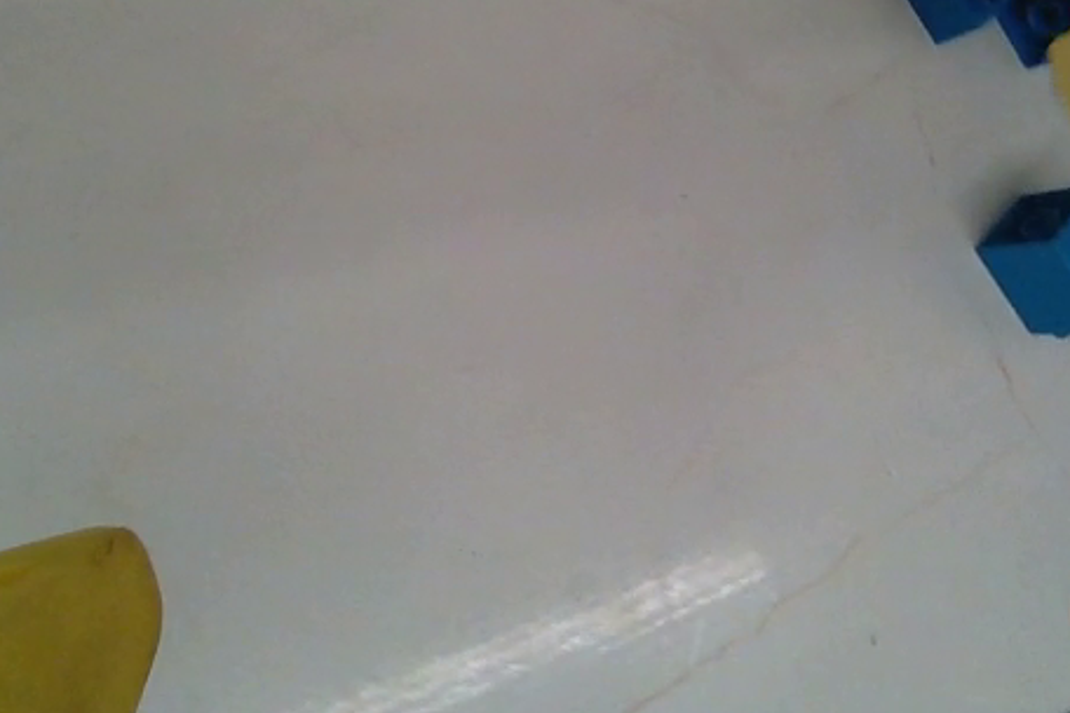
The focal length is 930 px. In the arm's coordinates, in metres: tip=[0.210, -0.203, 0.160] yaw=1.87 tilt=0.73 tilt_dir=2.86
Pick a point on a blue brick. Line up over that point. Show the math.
Blue brick: pixel (1064, 256)
Where the gripper would land: (351, 456)
Error right in the image ≈ 0.211 m
Error up in the image ≈ 0.053 m
Image right, in the arm's axes = (cos(yaw), sin(yaw)) = (cos(1.87), sin(1.87)) = (-0.295, 0.956)
Image up, in the arm's axes = (-sin(yaw), cos(yaw)) = (-0.956, -0.295)
Move = error right × image right + error up × image up = 0.211 × (-0.295, 0.956) + 0.053 × (-0.956, -0.295) = (-0.113, 0.186) m
Goal = tip + move = (0.210, -0.203) + (-0.113, 0.186) = (0.097, -0.017) m
Distance to move = √((-0.113)² + 0.186²) = 0.218 m
Lined up already (within 0.02 m)? 0.218 ≥ 0.02, so no
